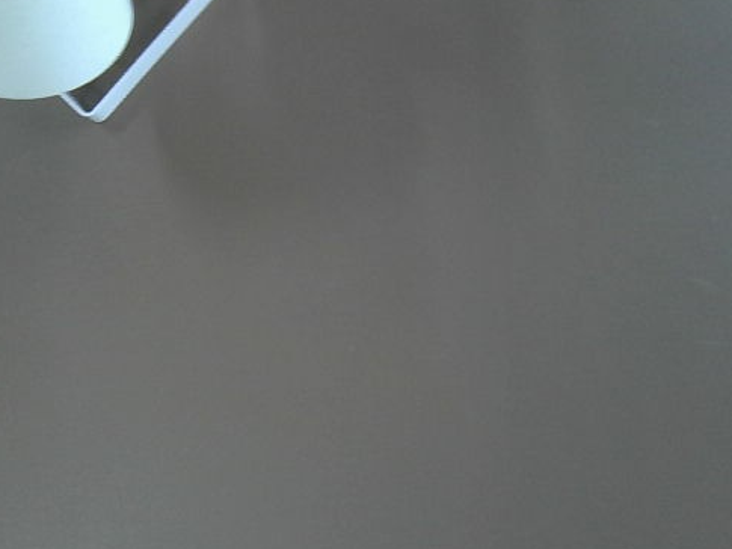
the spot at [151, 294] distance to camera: 0.29m
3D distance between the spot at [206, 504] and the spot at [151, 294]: 0.09m
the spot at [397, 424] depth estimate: 0.29m
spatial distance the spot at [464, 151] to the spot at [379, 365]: 0.10m
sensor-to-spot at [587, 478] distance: 0.30m
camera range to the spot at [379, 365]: 0.29m
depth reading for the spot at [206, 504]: 0.29m
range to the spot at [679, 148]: 0.29m
